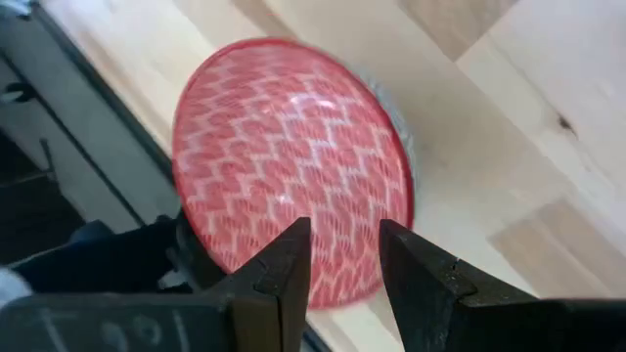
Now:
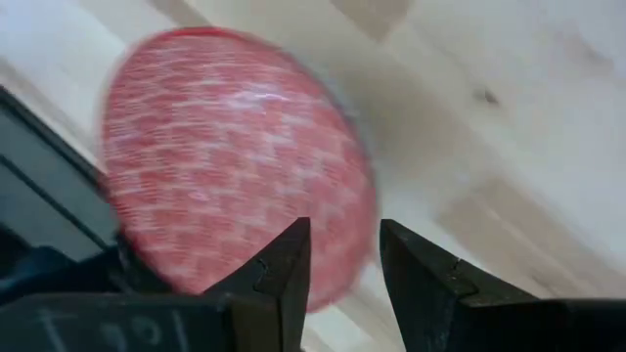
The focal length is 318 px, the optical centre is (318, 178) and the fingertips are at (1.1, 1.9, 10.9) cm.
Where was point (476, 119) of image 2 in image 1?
[548, 143]
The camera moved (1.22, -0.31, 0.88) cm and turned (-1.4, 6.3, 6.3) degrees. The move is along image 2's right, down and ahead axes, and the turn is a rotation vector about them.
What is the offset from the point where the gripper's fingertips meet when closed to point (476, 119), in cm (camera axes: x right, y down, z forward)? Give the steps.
Match in image 1: (548, 143)
Lens distortion: small
Corrected for the turn = (548, 143) rotated by (1.4, -6.3, -6.3) degrees = (494, 116)
Disparity in x = 494 - 476 = 18 px
Pixels from centre = 494 - 318 = 176 px
Depth = (focal length × move right - pixels from centre × move ahead) / disparity = (318 × 1.22 - 176 × 0.88) / 18 = (387.96 - 154.88) / 18 = 233.08 / 18 = 12.9 cm
Right of the camera = (x - centre x) × depth / focal length = (476 - 318) × 12.9 / 318 = 6.4 cm
Down from the camera = (y - centre y) × depth / focal length = (119 - 178) × 12.9 / 318 = -2.4 cm
From the fingertips = (right, down, depth) - fingertips = (6.4, -2.4, 12.9) - (1.1, 1.9, 10.9) = (5.3, -4.3, 2.0) cm
Between the fingers? no
